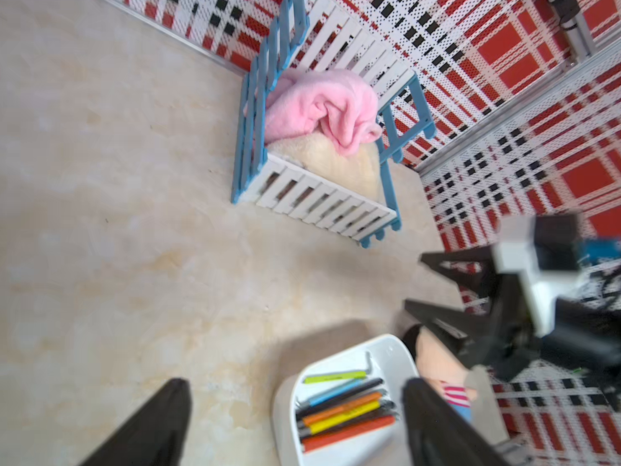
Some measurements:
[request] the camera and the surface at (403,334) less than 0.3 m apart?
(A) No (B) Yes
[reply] A
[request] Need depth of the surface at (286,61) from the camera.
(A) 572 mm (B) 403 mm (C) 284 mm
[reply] B
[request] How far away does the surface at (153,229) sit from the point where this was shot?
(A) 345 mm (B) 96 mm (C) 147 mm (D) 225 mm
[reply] A
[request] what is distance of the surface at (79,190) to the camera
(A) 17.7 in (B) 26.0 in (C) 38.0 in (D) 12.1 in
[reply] D
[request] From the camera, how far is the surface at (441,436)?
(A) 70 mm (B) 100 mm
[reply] A
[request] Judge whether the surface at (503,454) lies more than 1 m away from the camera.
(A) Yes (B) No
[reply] B
